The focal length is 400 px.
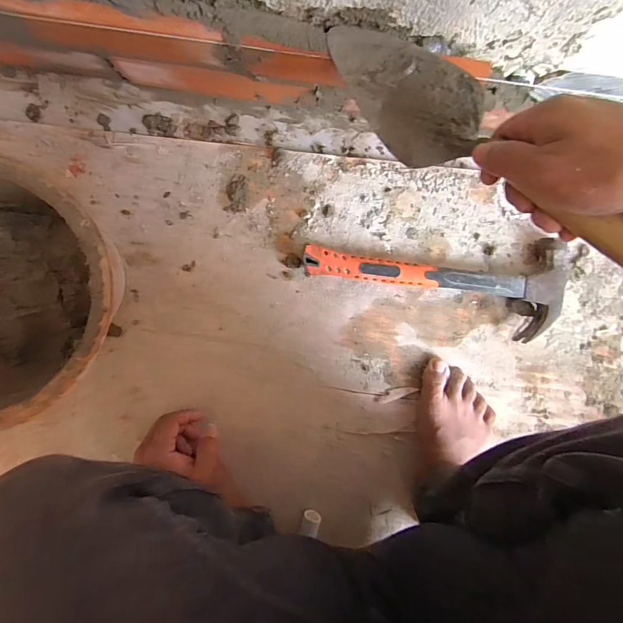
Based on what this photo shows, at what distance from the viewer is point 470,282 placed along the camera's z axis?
0.480 m

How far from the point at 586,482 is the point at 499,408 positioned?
0.346m

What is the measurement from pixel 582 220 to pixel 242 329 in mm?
376

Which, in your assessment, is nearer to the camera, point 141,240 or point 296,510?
point 141,240

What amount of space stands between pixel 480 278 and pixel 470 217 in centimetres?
7.8

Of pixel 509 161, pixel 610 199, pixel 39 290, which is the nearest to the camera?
pixel 610 199

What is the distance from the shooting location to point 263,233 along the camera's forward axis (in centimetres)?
48.7

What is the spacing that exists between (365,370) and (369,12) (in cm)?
38.9

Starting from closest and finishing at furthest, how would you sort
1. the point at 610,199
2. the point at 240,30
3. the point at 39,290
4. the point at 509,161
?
1. the point at 610,199
2. the point at 509,161
3. the point at 240,30
4. the point at 39,290

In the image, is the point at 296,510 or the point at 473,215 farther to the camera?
the point at 296,510

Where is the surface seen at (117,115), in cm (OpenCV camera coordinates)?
(-24.6, -25.1, 46.3)

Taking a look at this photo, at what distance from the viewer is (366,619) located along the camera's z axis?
346 mm

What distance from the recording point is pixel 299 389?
528 mm

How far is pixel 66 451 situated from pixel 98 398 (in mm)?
79

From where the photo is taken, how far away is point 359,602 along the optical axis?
0.353 m

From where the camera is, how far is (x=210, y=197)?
1.561ft

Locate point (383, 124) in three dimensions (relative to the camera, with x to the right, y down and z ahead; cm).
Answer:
(6.3, -16.7, 33.4)

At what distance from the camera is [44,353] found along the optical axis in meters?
0.439

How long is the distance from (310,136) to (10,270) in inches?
14.67

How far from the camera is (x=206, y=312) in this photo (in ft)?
1.659

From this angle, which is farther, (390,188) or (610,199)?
(390,188)

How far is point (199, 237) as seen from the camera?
19.12 inches

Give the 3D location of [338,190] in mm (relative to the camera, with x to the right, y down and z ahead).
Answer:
(33, -154, 480)
